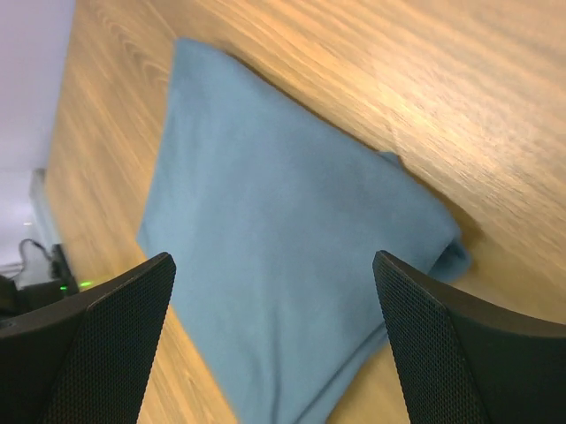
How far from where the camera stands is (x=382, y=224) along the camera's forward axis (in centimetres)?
19.6

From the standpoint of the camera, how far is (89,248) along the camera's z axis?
1.709 ft

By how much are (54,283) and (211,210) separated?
1.401 feet

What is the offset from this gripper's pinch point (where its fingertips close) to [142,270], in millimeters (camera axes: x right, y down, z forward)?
(-45, 1, -26)

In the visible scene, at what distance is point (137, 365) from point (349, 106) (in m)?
0.177

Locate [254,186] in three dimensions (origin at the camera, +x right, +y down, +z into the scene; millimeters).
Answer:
(-23, -21, 261)

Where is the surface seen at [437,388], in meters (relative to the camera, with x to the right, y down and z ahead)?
(0.039, 0.045, 0.089)

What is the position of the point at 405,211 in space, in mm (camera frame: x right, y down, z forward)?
(64, -2, 186)

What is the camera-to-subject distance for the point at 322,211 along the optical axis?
223 millimetres

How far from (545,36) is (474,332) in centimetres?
14.8

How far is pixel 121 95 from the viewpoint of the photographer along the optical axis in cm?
42.1

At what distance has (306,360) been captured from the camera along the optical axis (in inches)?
9.39

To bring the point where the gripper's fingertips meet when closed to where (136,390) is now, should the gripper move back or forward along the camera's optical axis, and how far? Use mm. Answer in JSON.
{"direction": "back", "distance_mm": 35}

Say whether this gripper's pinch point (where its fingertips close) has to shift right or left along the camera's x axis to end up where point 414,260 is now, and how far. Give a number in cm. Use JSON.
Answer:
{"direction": "right", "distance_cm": 7.3}

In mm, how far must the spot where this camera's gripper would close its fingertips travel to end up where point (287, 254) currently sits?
96

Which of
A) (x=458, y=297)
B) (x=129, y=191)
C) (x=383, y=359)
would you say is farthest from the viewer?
(x=129, y=191)

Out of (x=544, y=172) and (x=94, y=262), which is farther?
(x=94, y=262)

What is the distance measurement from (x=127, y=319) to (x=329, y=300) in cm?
14.0

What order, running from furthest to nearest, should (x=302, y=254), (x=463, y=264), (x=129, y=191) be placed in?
1. (x=129, y=191)
2. (x=302, y=254)
3. (x=463, y=264)

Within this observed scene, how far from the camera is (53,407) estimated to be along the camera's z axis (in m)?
0.075

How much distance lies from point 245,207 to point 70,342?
0.638ft

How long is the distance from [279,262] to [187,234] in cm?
11.8

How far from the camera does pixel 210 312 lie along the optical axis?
12.24 inches

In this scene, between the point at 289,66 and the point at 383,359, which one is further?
the point at 289,66

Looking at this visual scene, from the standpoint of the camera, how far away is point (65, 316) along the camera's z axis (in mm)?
83

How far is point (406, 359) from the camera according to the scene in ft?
0.366

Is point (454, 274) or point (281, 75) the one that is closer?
point (454, 274)
